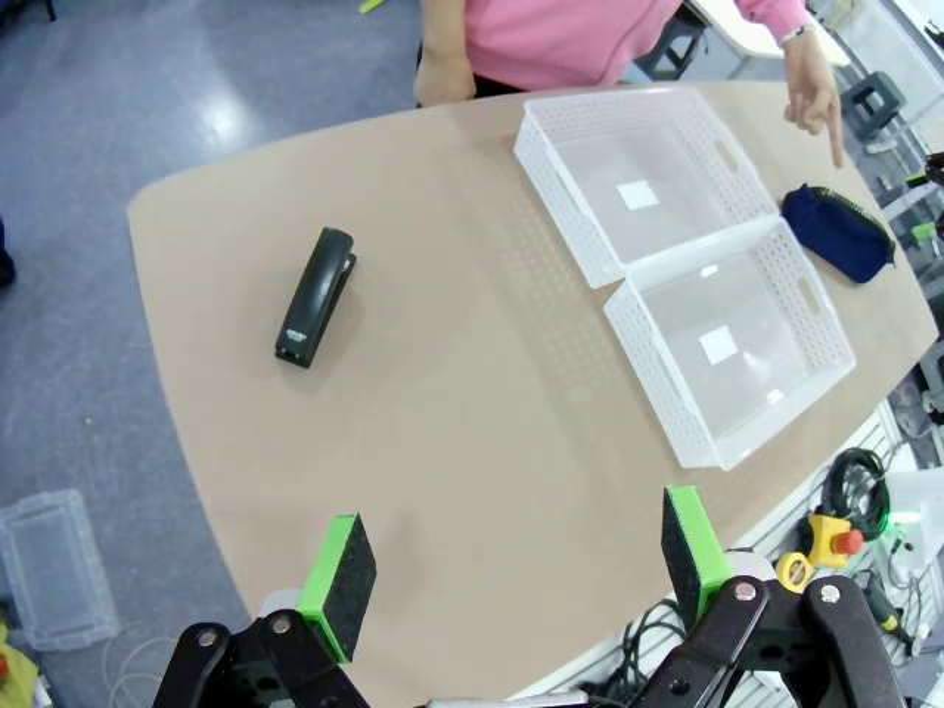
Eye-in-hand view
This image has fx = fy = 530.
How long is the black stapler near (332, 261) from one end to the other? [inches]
Roughly 4.7 inches.

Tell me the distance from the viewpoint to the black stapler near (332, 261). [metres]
0.437 metres.

